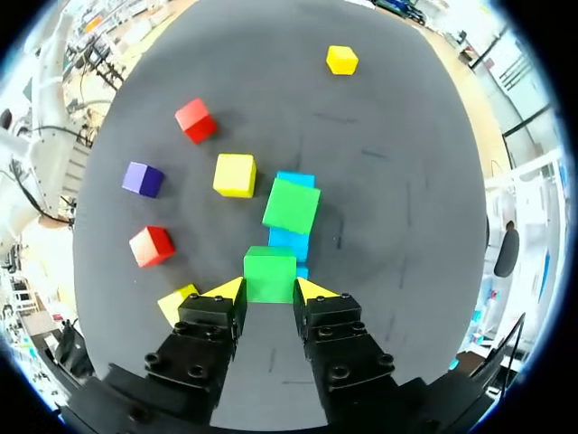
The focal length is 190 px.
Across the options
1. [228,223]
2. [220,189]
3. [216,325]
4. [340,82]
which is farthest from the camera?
[340,82]

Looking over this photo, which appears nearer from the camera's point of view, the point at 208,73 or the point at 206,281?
the point at 206,281

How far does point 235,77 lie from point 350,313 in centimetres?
26.2

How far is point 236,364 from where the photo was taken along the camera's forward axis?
154 mm

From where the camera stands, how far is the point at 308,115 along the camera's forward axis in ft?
0.614

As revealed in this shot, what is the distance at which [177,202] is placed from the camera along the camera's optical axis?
6.96 inches

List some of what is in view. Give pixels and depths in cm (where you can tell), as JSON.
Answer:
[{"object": "yellow cube", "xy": [176, 303]}, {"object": "red cube", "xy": [151, 246], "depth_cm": 14.1}]

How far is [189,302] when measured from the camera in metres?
0.071

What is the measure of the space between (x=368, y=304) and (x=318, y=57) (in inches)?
12.44

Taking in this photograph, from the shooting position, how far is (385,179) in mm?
178

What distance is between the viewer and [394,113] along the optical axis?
0.189 m

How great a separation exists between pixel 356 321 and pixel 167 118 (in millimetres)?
265

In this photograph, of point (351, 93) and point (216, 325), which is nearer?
point (216, 325)

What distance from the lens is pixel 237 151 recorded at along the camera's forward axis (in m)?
0.182

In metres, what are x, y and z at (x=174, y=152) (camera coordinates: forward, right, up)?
(0.184, -0.113, 0.065)

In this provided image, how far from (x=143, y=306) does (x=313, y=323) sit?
208mm

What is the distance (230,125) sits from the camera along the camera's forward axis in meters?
0.186

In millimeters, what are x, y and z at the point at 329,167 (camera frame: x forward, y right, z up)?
(180, 52, 42)
